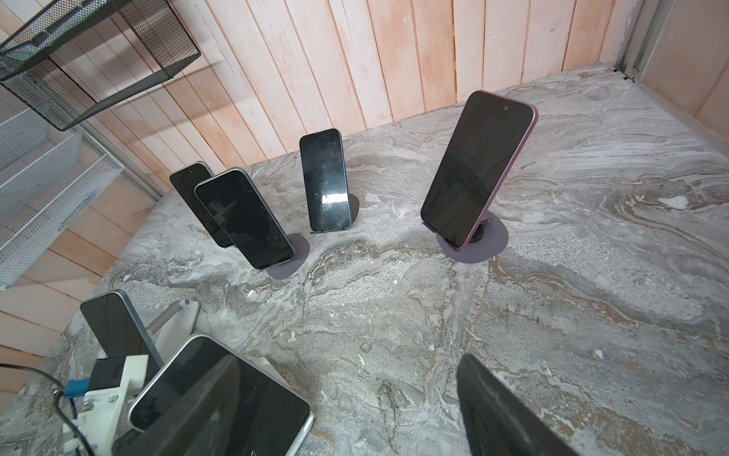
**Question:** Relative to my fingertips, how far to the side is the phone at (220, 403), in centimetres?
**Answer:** Approximately 3.8 centimetres to the left.

